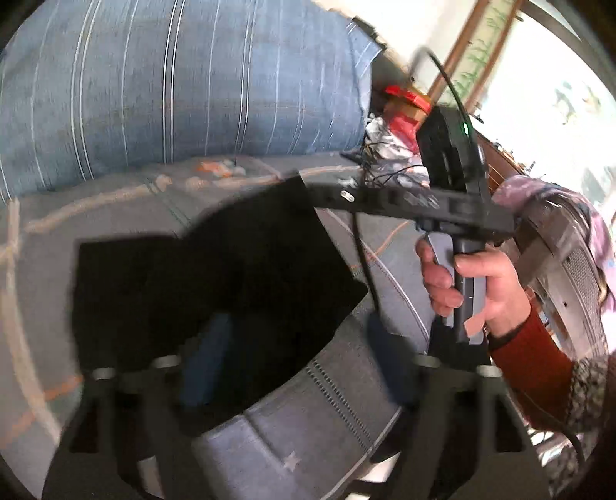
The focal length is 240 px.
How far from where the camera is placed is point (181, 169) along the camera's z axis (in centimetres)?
36.5

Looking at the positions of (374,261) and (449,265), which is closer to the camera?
(449,265)

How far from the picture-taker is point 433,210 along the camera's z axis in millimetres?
125

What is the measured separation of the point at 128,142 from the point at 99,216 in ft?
0.451

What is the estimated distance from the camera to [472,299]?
0.524 feet

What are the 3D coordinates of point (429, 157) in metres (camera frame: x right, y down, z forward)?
(0.122, -0.087, 0.183)

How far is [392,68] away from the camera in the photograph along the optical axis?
26.27 inches

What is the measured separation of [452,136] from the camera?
134 mm

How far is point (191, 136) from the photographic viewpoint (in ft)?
1.147

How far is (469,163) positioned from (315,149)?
51.6 cm

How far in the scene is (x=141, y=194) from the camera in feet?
0.875

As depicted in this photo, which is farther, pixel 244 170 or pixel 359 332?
pixel 244 170

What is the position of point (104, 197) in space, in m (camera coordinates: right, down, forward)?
(-0.266, -0.074, 0.242)

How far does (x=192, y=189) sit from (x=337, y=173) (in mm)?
336

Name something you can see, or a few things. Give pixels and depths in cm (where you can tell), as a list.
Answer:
- large blue plaid pillow (173,85): 26.9 cm
- black pants (231,269)
- grey appliance (569,285)
- grey patterned bed cover (115,200): 24.4 cm

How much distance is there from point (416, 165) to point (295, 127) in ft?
1.312

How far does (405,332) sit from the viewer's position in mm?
269

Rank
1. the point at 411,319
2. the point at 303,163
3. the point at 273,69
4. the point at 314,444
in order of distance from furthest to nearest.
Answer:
the point at 303,163 > the point at 273,69 > the point at 411,319 > the point at 314,444
